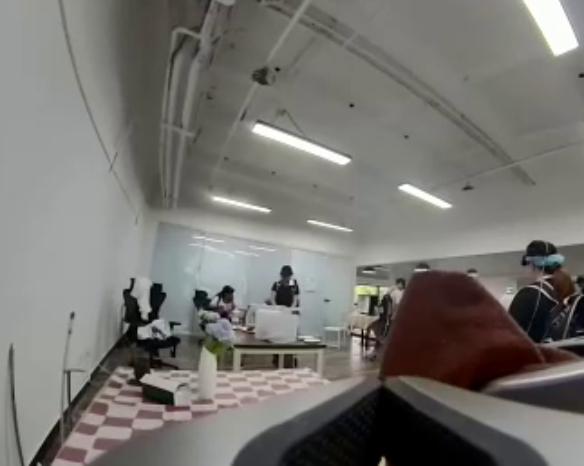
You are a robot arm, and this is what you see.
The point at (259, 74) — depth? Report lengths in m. Around 2.592 m.
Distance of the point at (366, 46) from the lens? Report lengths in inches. It's 80.3 in away.
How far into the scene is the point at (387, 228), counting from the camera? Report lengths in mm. Approximately 4713 mm.
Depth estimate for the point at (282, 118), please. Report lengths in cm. I'd say 329.7 cm.
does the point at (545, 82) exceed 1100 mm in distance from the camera Yes.
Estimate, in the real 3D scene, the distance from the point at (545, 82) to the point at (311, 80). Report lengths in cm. Somewhere around 222.8 cm.
